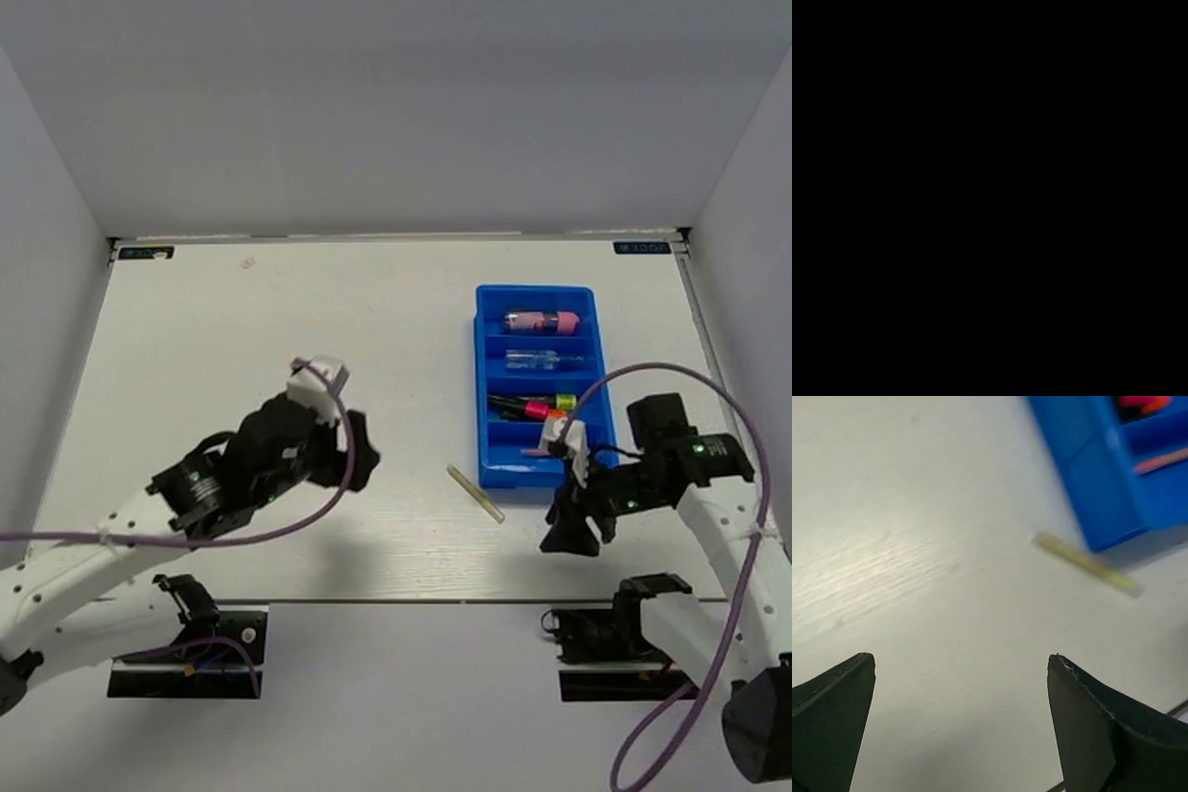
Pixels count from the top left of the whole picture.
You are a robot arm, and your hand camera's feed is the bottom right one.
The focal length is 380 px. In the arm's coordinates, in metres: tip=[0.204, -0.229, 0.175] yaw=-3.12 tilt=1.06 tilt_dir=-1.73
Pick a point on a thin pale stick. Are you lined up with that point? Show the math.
Thin pale stick: pixel (1172, 456)
Spot straight below the gripper: (907, 669)
Error right in the image ≈ 0.256 m
Error up in the image ≈ 0.213 m
Image right, in the arm's axes = (cos(yaw), sin(yaw)) = (cos(-3.12), sin(-3.12)) = (-1.000, -0.022)
Image up, in the arm's axes = (-sin(yaw), cos(yaw)) = (0.022, -1.000)
Move = error right × image right + error up × image up = 0.256 × (-1.000, -0.022) + 0.213 × (0.022, -1.000) = (-0.251, -0.219) m
New position = tip + move = (0.204, -0.229) + (-0.251, -0.219) = (-0.047, -0.448) m
Distance to move = √((-0.251)² + (-0.219)²) = 0.333 m
Lined up (within 0.02 m)? 0.333 ≥ 0.02, so no
